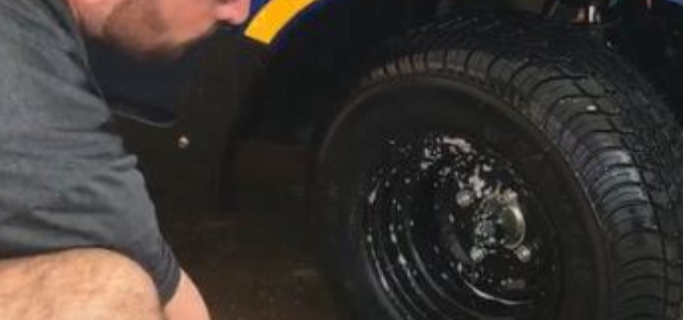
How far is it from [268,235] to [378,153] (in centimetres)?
79

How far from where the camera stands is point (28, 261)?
1.74 metres

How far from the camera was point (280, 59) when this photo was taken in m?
2.39

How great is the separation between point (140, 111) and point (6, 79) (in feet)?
3.01

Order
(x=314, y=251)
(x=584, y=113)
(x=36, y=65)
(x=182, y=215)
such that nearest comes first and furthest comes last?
(x=36, y=65), (x=584, y=113), (x=314, y=251), (x=182, y=215)

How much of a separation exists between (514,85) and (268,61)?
0.43m

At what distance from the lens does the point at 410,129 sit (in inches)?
90.0

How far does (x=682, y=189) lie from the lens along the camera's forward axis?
2132 mm

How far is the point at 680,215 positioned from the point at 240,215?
4.18 feet

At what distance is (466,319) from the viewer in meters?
2.47

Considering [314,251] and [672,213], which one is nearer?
[672,213]

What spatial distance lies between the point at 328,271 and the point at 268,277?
46 centimetres

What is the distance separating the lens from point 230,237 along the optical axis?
3.09 m

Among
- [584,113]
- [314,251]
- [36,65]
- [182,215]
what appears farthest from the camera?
[182,215]

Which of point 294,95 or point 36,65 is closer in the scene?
point 36,65

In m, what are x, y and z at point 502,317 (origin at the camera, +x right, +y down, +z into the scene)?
(0.27, 0.27, 2.44)

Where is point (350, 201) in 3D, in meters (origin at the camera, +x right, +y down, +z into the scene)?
(0.02, 0.07, 2.39)

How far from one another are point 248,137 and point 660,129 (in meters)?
0.75

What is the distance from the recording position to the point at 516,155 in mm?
2163

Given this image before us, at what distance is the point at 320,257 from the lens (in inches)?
97.6

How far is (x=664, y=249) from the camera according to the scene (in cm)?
209

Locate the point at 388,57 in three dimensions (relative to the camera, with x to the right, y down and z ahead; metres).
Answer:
(0.07, -0.16, 2.26)

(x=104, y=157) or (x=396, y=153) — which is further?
(x=396, y=153)
